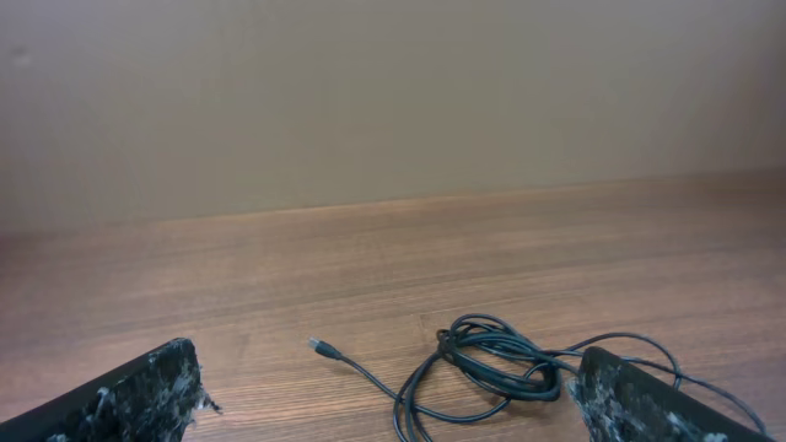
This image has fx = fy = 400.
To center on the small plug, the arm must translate left.
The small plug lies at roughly 322 mm from the camera.
